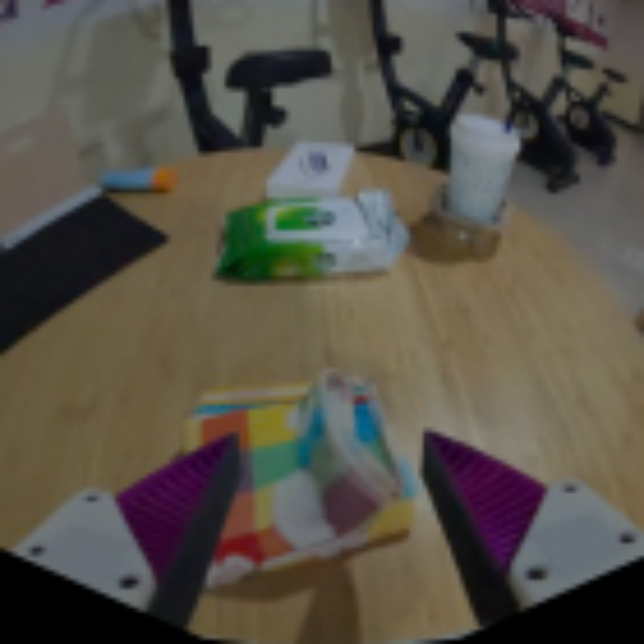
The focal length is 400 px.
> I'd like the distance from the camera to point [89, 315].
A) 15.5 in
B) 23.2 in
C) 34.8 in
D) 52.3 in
A
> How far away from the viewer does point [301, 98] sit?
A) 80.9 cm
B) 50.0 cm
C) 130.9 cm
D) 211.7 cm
D
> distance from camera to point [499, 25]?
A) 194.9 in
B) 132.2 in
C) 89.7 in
C
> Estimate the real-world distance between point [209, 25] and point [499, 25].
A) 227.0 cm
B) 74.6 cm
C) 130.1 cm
A
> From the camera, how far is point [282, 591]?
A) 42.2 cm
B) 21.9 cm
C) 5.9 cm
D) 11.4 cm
B
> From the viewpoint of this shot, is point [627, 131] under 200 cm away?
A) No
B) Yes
A
